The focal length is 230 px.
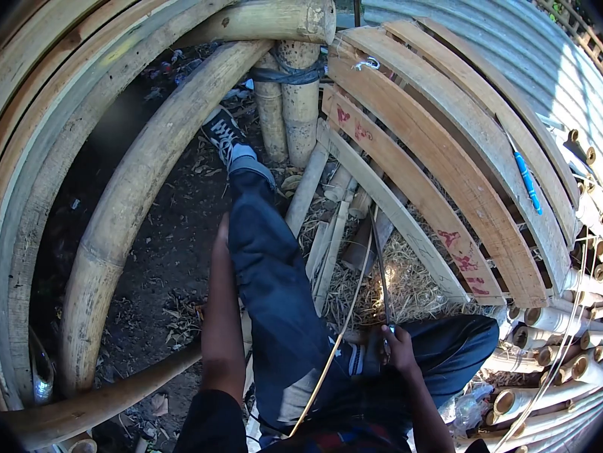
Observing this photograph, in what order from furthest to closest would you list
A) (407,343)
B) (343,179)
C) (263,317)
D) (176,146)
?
(343,179), (407,343), (263,317), (176,146)

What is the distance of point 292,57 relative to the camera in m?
0.34

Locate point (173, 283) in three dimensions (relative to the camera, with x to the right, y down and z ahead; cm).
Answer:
(-37.4, 16.7, 58.9)

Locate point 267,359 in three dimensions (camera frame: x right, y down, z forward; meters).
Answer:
(-0.057, 0.224, 0.342)

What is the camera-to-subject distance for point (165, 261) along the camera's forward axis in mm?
600

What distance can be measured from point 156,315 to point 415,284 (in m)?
0.73

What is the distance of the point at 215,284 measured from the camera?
1.354ft

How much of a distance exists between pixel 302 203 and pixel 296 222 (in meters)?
0.05

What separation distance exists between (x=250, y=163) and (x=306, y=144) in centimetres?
15.9

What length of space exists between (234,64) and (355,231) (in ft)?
1.65

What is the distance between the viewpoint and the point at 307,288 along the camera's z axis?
0.39 meters

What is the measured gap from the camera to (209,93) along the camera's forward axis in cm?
25.8

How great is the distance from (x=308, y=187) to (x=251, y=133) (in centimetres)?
37.6

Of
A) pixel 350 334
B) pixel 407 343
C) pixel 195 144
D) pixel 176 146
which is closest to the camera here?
pixel 176 146

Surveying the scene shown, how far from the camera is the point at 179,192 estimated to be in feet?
2.26

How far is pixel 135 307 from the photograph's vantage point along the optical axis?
54.8 cm

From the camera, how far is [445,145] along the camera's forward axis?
268mm

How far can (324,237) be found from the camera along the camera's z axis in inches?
24.71

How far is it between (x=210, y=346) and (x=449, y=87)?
0.58 meters

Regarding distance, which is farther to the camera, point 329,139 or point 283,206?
point 283,206

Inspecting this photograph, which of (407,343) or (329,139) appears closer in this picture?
(407,343)

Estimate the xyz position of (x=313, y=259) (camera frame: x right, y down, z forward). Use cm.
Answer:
(3.3, 8.9, 61.8)

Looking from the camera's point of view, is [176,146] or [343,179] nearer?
[176,146]
